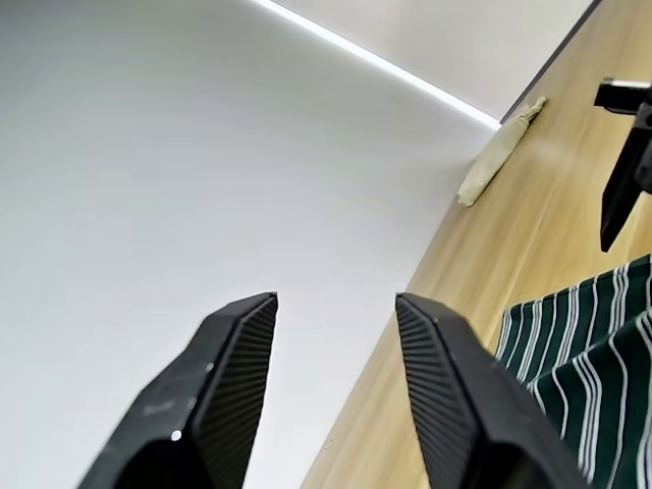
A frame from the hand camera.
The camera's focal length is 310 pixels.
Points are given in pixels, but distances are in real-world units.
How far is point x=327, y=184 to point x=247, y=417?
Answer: 715 millimetres
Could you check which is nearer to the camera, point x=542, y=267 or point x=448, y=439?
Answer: Point x=448, y=439
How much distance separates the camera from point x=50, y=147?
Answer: 678 millimetres
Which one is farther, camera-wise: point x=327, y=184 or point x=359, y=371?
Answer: Point x=327, y=184
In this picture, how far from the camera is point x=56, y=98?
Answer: 722 millimetres
